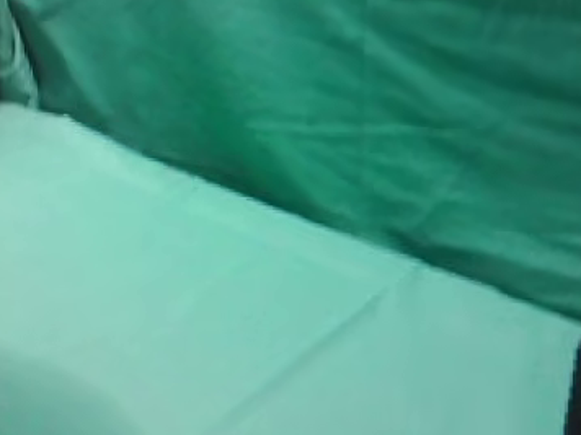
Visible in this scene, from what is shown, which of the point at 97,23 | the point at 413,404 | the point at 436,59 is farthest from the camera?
the point at 97,23

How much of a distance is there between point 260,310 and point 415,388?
0.114m

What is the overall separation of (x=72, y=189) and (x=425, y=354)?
0.337m

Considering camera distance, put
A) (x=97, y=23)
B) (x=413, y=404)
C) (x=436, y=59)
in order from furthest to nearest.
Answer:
1. (x=97, y=23)
2. (x=436, y=59)
3. (x=413, y=404)

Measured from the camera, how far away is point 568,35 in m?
0.454

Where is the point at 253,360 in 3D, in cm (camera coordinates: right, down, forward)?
(-2.1, 8.1, 46.3)

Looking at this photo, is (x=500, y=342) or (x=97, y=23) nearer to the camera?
(x=500, y=342)

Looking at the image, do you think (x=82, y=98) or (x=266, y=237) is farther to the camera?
(x=82, y=98)

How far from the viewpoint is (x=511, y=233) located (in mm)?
521

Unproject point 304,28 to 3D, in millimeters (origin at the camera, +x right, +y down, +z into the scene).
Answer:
(10, -136, 565)

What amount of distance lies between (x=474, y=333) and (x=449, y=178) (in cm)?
11.1

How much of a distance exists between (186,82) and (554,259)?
333 millimetres

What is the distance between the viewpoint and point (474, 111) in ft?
1.669

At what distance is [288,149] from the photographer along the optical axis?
0.615 m

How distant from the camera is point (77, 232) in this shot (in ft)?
1.955

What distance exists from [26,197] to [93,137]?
0.124m

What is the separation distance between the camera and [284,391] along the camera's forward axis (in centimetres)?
44.0

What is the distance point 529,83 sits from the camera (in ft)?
1.574

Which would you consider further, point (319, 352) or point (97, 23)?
point (97, 23)

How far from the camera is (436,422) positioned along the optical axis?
0.414 meters

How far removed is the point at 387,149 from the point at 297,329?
0.150 metres

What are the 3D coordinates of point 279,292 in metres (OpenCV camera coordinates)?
(-0.007, 0.048, 0.522)

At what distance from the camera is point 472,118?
20.12 inches
